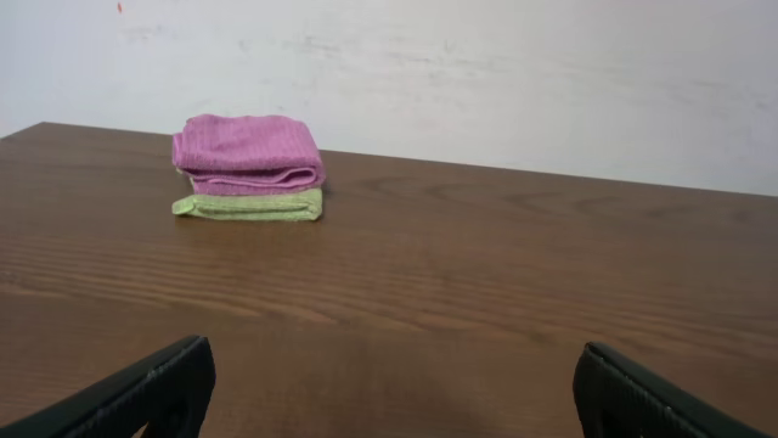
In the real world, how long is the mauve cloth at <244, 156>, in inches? It's about 6 in long.
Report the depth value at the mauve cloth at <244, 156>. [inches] 17 in, roughly.
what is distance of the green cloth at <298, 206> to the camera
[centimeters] Close to 43 cm.
